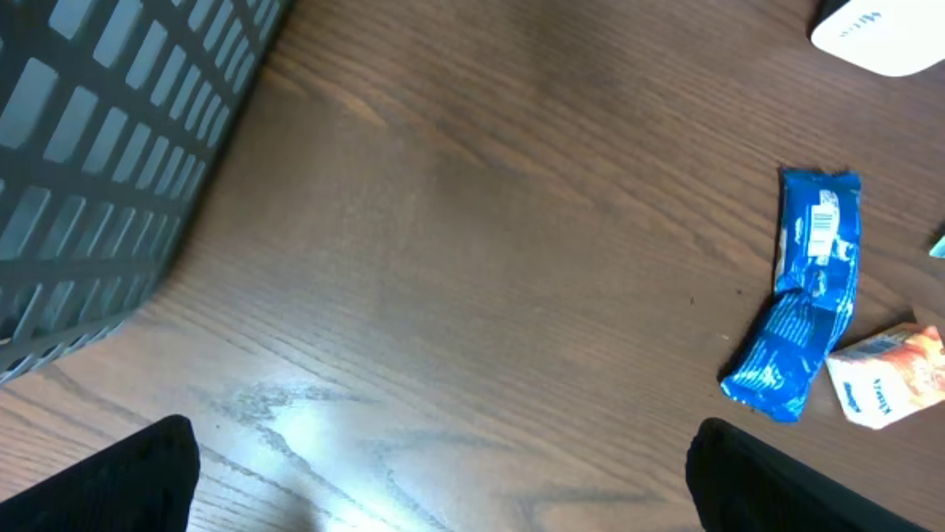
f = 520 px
[INFO] the blue packet at (805, 324) side relative to gripper (left/right): right
[INFO] claw tip to the grey basket at (91, 66) distance (inches): 7
[INFO] the blue packet at (805, 324) depth along approach from the gripper tips (inches): 10
